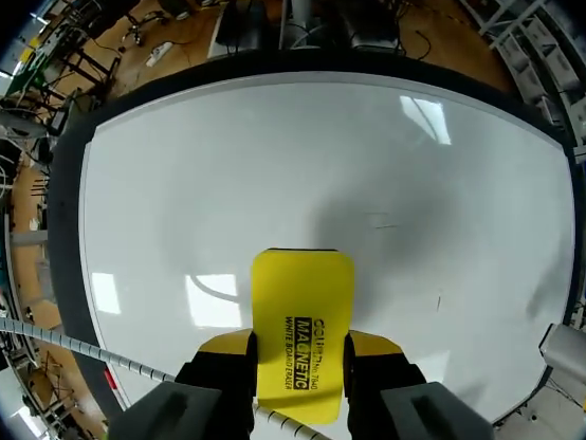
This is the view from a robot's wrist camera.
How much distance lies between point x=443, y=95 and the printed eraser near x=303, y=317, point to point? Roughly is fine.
Roughly 28 cm
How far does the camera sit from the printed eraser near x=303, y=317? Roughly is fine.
Roughly 10 cm
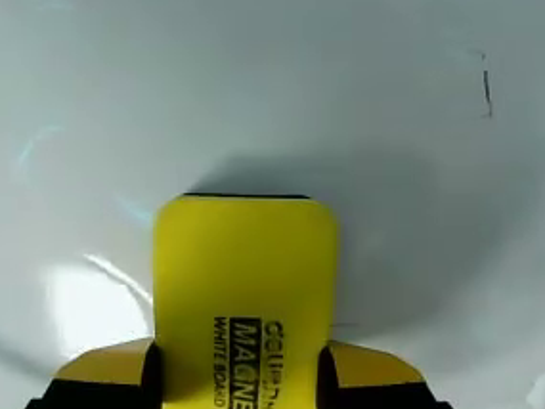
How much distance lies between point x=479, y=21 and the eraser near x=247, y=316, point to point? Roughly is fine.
Roughly 13 cm
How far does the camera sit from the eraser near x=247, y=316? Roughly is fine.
Roughly 10 cm
